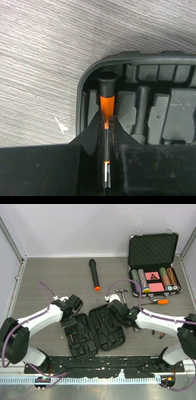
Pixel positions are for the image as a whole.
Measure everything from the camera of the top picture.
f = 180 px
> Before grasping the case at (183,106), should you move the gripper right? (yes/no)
Yes
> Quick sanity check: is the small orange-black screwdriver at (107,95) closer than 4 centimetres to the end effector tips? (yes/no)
Yes
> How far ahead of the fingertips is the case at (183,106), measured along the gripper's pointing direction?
1.0 centimetres
